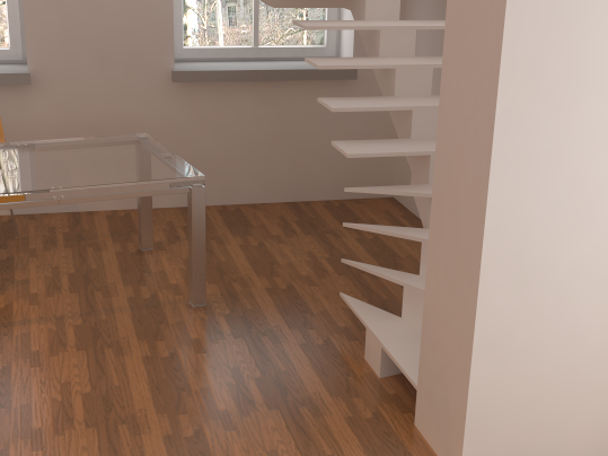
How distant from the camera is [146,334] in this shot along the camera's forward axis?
5.16 meters

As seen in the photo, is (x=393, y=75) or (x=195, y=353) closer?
(x=195, y=353)

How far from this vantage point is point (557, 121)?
350 cm

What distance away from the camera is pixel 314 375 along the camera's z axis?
4.77 metres

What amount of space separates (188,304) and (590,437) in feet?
8.02

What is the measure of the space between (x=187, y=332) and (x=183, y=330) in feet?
0.13

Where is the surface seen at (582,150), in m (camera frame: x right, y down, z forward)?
(0.98, -0.27, 3.56)

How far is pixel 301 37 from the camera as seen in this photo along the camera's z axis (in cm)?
938

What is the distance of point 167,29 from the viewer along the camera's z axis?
6.97 m

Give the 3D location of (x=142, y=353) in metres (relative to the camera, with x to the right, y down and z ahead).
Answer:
(-0.80, 0.63, 4.94)

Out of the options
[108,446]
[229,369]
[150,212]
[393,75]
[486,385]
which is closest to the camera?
[486,385]

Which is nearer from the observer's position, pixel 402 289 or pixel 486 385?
pixel 486 385

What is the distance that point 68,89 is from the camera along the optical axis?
6.92m

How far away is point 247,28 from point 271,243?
3.23 m

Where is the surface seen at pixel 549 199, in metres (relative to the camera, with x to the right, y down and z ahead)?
(0.88, -0.10, 3.58)

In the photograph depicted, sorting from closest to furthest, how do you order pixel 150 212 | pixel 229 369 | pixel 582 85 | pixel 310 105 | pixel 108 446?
pixel 582 85 → pixel 108 446 → pixel 229 369 → pixel 150 212 → pixel 310 105

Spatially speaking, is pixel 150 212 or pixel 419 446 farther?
pixel 150 212

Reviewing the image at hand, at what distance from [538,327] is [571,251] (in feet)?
1.03

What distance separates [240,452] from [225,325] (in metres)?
1.31

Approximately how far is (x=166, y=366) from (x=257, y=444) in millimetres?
862

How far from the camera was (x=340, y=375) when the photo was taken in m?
4.77

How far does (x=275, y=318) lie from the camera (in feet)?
17.8

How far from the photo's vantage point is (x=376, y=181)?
7.71 meters
